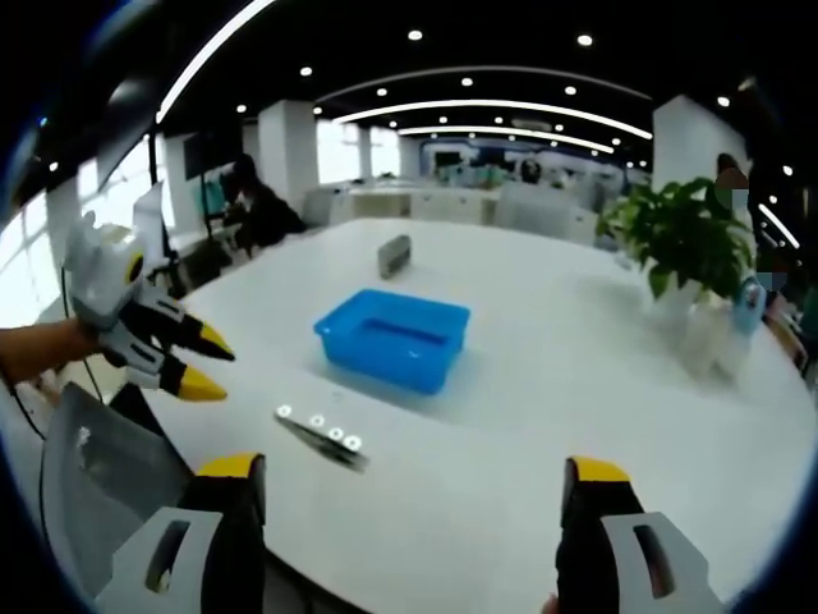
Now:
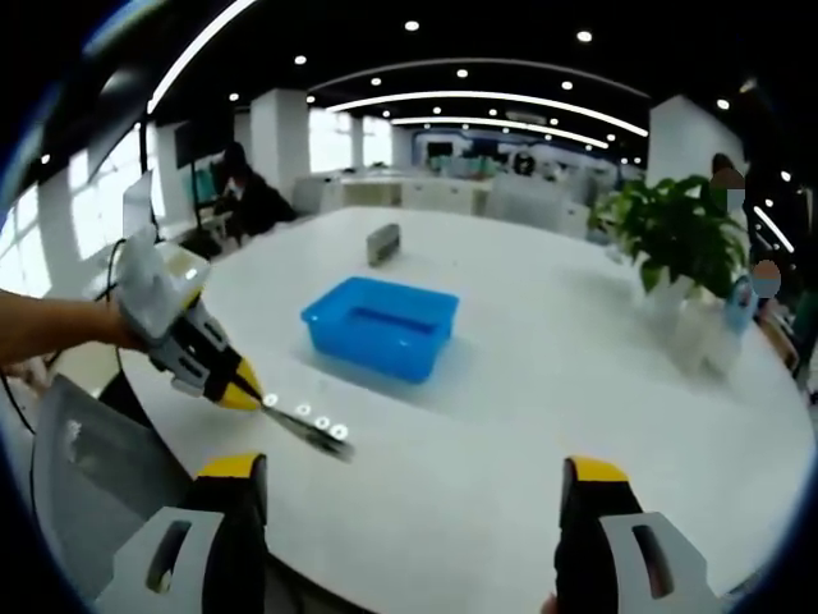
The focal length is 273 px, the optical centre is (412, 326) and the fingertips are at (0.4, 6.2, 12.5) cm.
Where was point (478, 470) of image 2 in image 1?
[487, 478]
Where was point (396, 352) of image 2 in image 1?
[408, 363]
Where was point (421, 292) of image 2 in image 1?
[432, 304]
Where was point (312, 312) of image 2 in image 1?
[325, 325]
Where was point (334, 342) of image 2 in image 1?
[347, 354]
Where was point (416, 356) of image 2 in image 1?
[428, 367]
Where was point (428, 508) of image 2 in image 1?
[438, 516]
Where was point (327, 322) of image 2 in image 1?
[340, 335]
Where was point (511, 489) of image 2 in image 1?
[519, 496]
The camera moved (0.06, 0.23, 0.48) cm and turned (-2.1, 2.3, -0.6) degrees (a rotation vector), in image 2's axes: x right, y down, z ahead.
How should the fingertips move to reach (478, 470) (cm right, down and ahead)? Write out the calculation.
In image 1: (487, 478)
Lens distortion: too large to triangulate
Depth by eye ~ 21.0 cm
Right of the camera ~ 5.8 cm
Down from the camera ~ 12.5 cm
Offset = (right, down, depth) - fingertips = (5.8, 12.5, 21.0) - (0.4, 6.2, 12.5) = (5.4, 6.3, 8.5) cm
Between the fingers? no
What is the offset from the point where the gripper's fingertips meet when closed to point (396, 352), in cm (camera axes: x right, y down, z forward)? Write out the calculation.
In image 1: (408, 363)
Lens distortion: small
With the camera's turn undone = (408, 363) rotated by (2.1, -2.3, 0.6) degrees = (397, 353)
Shift in x = 397 - 396 = 1 px, too small to triangulate
Depth by eye ~ 27.8 cm
Right of the camera = (x - centre x) * depth / focal length = (396 - 412) * 27.8 / 273 = -1.6 cm
Down from the camera = (y - centre y) * depth / focal length = (352 - 326) * 27.8 / 273 = 2.6 cm
Offset = (right, down, depth) - fingertips = (-1.6, 2.6, 27.8) - (0.4, 6.2, 12.5) = (-2.0, -3.6, 15.3) cm
Between the fingers? no
